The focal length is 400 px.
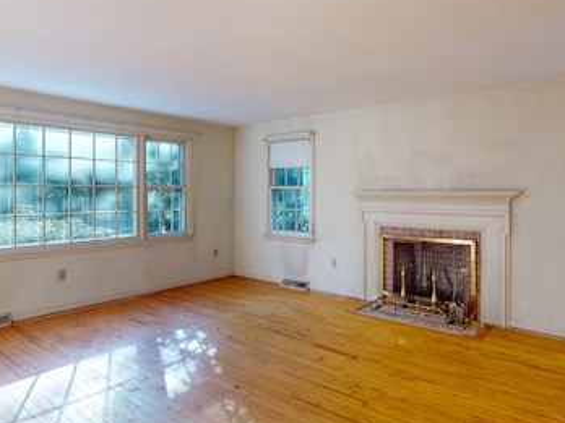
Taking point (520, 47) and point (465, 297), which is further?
point (465, 297)

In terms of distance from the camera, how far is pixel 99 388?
312 centimetres

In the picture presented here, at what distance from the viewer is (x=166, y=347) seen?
3778mm

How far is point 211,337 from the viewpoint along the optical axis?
12.9ft

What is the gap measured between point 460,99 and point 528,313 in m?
2.28

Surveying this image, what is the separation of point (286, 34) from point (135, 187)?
3.61 metres

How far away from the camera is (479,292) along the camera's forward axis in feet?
13.0

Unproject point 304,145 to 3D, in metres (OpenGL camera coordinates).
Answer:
(0.35, 0.94, -5.58)

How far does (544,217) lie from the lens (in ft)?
11.4

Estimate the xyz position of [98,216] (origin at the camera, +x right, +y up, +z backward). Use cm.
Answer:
(-216, -3, -538)

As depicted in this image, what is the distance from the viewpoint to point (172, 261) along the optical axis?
5984 mm

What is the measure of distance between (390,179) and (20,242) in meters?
4.07

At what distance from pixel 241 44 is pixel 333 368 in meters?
2.51

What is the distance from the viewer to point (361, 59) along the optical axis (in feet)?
10.1

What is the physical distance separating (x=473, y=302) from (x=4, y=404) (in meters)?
3.87

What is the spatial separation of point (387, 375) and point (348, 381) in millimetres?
309

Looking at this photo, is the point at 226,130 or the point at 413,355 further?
the point at 226,130

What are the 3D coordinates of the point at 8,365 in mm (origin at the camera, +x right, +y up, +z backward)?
(-2066, -1181, -3626)

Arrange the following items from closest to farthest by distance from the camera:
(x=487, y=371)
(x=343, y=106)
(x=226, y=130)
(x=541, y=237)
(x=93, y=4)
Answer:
(x=93, y=4), (x=487, y=371), (x=541, y=237), (x=343, y=106), (x=226, y=130)

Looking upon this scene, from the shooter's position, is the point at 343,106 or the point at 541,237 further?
the point at 343,106

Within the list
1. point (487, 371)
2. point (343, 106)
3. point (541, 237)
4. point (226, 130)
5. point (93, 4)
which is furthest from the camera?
point (226, 130)

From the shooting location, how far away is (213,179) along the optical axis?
6.38 m

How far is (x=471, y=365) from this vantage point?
304 cm
